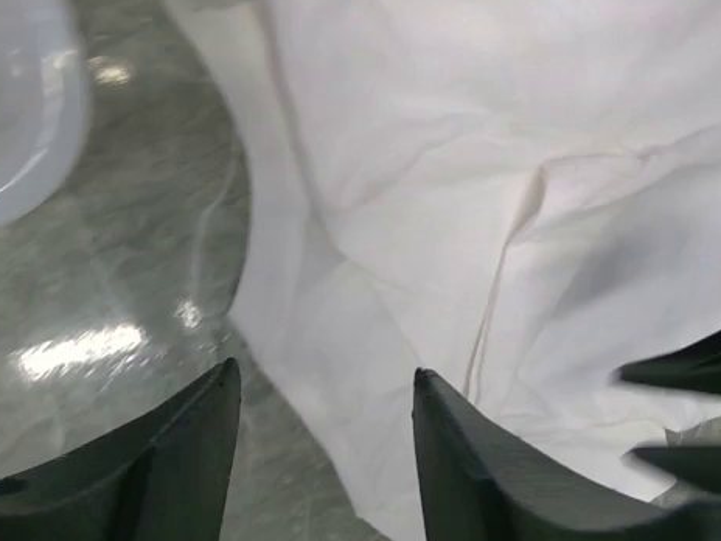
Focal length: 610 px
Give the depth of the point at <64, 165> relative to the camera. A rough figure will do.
The camera is 17 cm from the point at <64, 165>.
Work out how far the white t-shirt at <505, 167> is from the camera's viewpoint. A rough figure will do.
Its depth is about 34 cm.
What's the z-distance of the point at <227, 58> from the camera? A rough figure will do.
Maybe 27 cm.
